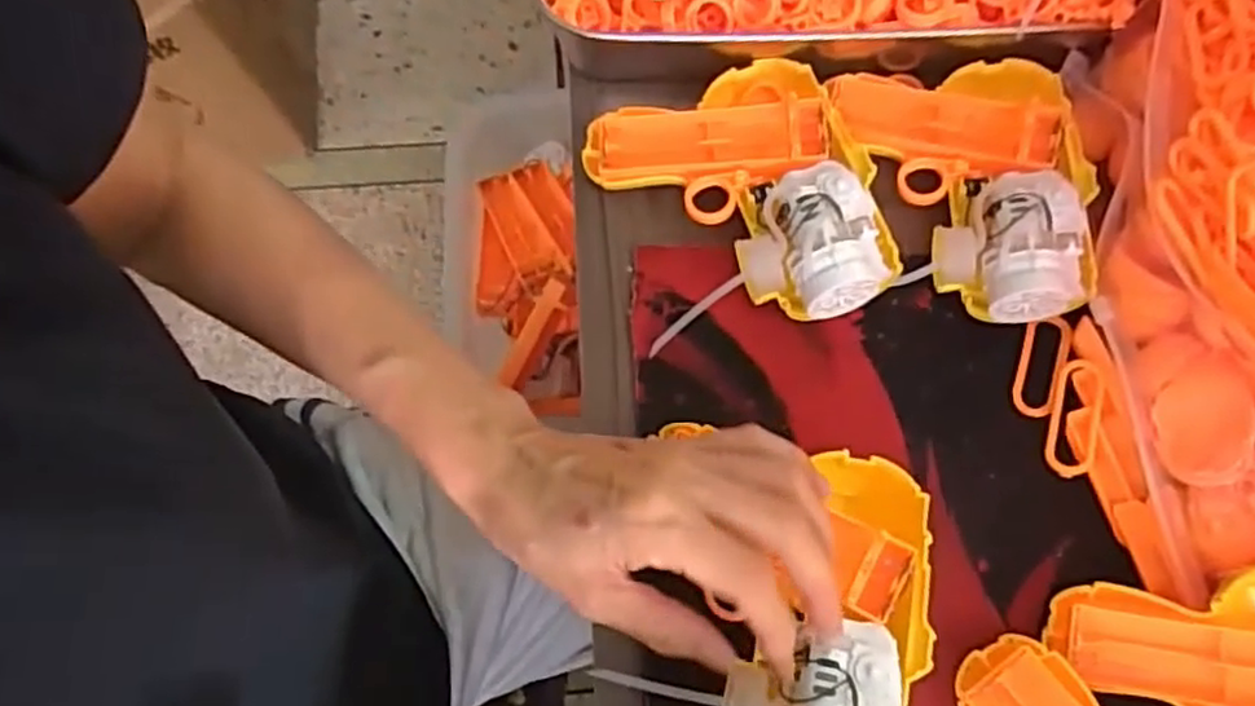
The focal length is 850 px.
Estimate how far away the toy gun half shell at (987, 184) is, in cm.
40.9
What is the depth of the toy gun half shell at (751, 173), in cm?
40.7
